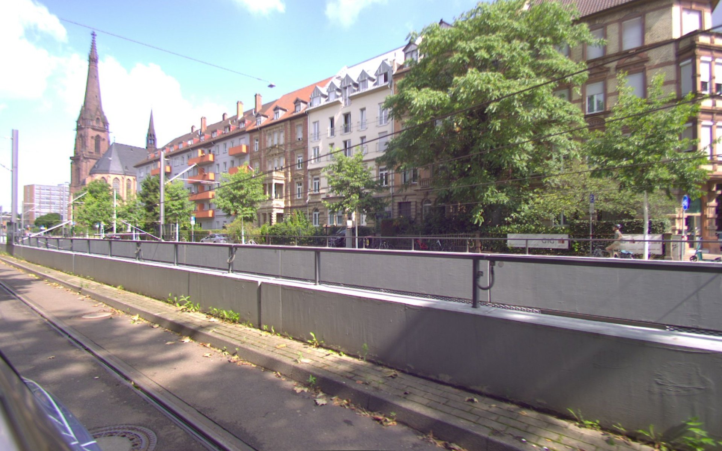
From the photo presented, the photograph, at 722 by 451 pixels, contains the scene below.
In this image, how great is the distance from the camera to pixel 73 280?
10.4m

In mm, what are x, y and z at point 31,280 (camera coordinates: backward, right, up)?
(-11606, -10030, -1692)

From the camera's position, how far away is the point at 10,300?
839 centimetres

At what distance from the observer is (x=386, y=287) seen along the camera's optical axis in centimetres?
1343

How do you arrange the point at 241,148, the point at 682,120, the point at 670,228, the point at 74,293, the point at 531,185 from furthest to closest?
the point at 241,148 > the point at 531,185 > the point at 670,228 > the point at 682,120 > the point at 74,293

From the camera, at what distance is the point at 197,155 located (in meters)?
63.6

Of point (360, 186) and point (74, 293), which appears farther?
point (360, 186)

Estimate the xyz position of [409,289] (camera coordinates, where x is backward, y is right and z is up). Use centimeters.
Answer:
(-1277, 183, -217)

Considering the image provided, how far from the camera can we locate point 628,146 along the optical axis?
1535 cm

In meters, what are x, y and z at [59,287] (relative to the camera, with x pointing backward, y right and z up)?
(-10.19, -8.04, -1.67)

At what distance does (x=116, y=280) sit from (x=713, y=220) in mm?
31019

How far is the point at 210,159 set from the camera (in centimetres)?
5878

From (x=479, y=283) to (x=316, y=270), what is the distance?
7113mm

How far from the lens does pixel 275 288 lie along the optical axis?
1773 centimetres

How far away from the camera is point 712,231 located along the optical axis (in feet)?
75.4

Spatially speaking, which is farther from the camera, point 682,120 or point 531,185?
point 531,185

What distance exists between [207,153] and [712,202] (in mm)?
60665

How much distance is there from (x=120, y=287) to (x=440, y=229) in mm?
21341

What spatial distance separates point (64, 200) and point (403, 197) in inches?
1673

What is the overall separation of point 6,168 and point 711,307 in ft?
99.0

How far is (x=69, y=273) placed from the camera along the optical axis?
38.5 ft

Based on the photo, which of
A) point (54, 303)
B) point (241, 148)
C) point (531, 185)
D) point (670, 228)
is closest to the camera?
point (54, 303)

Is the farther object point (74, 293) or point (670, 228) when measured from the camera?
point (670, 228)
